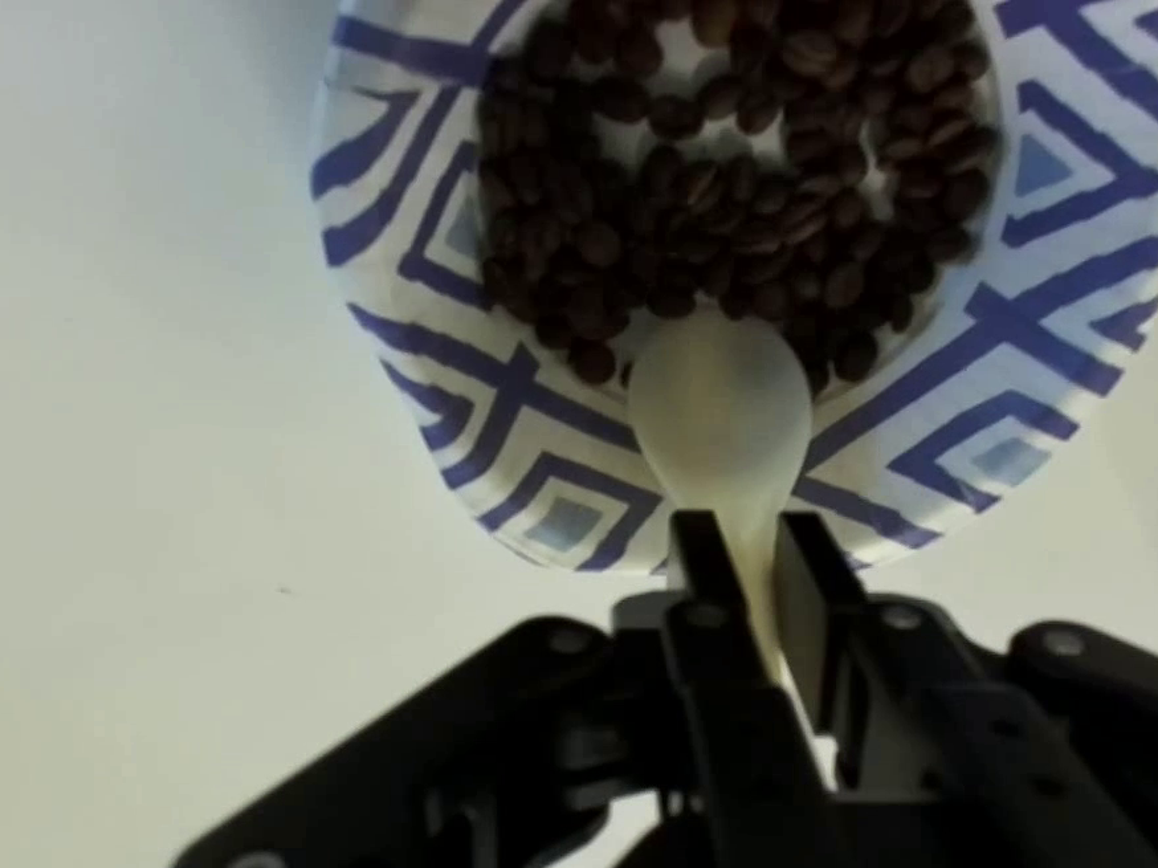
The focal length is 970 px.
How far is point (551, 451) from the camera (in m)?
0.183
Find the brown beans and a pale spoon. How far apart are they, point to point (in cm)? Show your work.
Brown beans: pixel (718, 227), depth ≈ 18.4 cm
Pale spoon: pixel (718, 412), depth ≈ 17.9 cm
Difference across the image ≈ 3.5 cm
Depth difference = 18.4 - 17.9 = 0.5 cm
Distance = √(difference across the image² + depth difference²) = √(3.5² + 0.5²) = 3.5 cm
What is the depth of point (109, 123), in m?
0.176
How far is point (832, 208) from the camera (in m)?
0.185
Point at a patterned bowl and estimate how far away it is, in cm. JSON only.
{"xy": [1077, 264], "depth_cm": 17.3}
